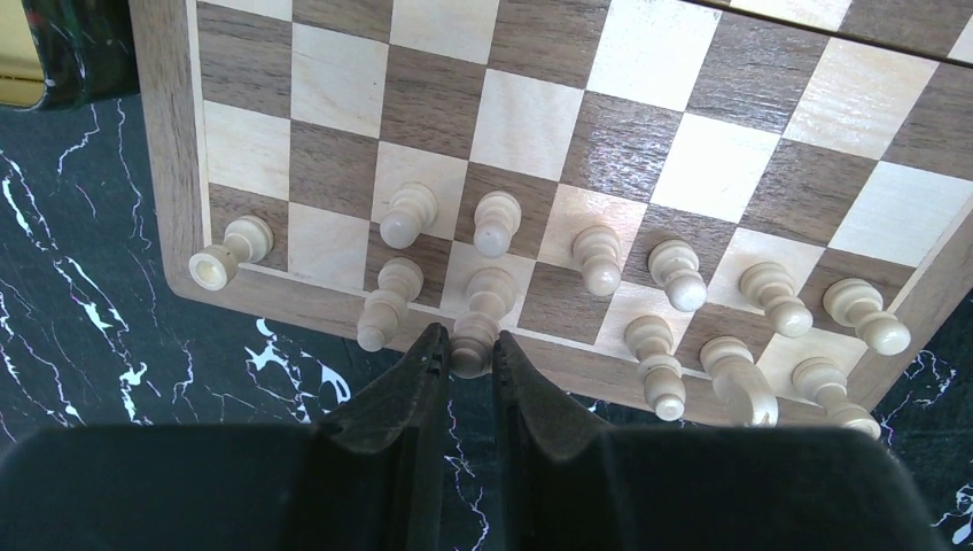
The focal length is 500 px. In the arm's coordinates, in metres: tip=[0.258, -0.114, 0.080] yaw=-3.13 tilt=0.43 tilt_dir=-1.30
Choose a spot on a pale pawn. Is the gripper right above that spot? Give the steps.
Pale pawn: at (248, 235)
Spot straight below the gripper: (473, 321)
Offset right in the image: about -0.084 m
Offset up in the image: about 0.018 m
Image right, in the arm's axes = (cos(yaw), sin(yaw)) = (cos(-3.13), sin(-3.13)) = (-1.000, -0.012)
Image up, in the arm's axes = (-sin(yaw), cos(yaw)) = (0.012, -1.000)
Move = offset right * image right + offset up * image up = -0.084 * (-1.000, -0.012) + 0.018 * (0.012, -1.000) = (0.084, -0.017) m
Goal = tip + move = (0.258, -0.114) + (0.084, -0.017) = (0.342, -0.131) m
Distance to move = sqrt(0.084^2 + (-0.017)^2) = 0.086 m
Lined up (within 0.02 m)? 0.086 >= 0.02, so no
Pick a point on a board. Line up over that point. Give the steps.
Board: at (764, 144)
Spot straight below the gripper: (473, 321)
Offset right in the image: about 0.087 m
Offset up in the image: about 0.054 m
Image right, in the arm's axes = (cos(yaw), sin(yaw)) = (cos(-3.13), sin(-3.13)) = (-1.000, -0.012)
Image up, in the arm's axes = (-sin(yaw), cos(yaw)) = (0.012, -1.000)
Move = offset right * image right + offset up * image up = 0.087 * (-1.000, -0.012) + 0.054 * (0.012, -1.000) = (-0.086, -0.055) m
Goal = tip + move = (0.258, -0.114) + (-0.086, -0.055) = (0.172, -0.169) m
Distance to move = sqrt((-0.086)^2 + (-0.055)^2) = 0.102 m
Lined up before moving (within 0.02 m)? 0.102 >= 0.02, so no
